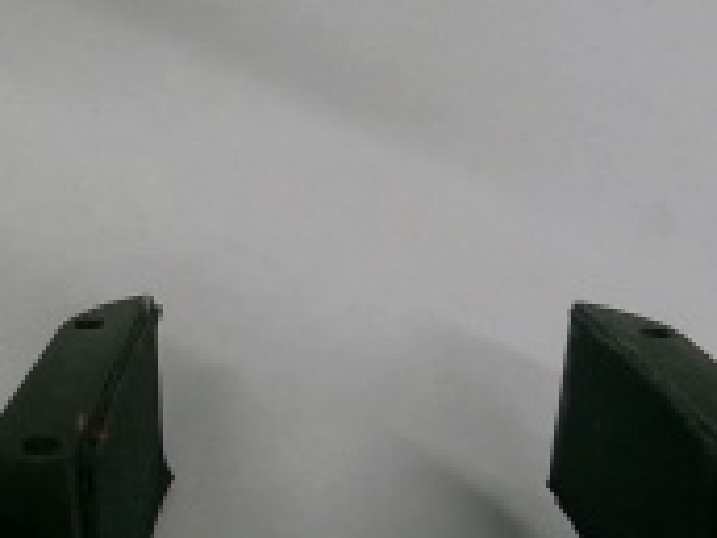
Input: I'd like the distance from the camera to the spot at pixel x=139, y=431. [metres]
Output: The depth is 0.082 m.
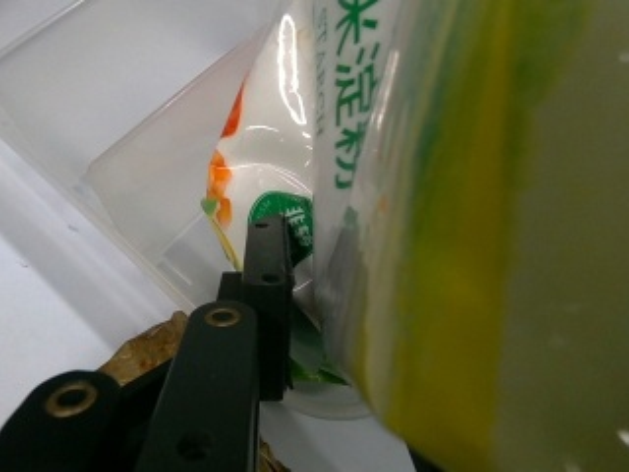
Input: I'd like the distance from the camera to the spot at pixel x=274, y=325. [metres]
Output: The depth is 0.082 m.
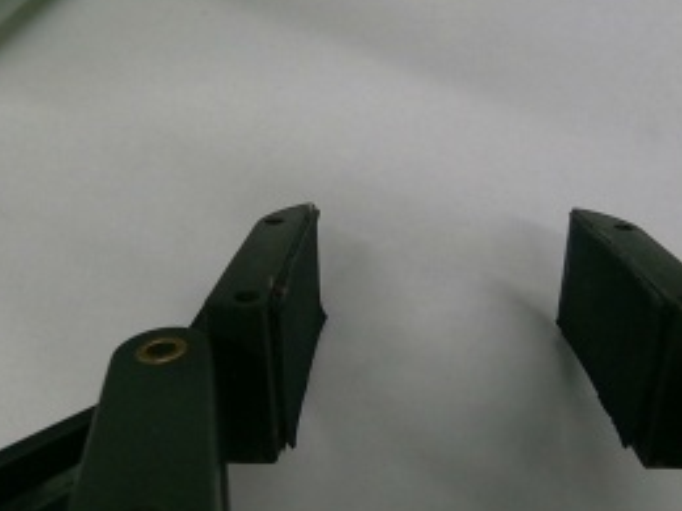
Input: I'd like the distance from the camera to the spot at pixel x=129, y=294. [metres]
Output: The depth is 0.107 m.
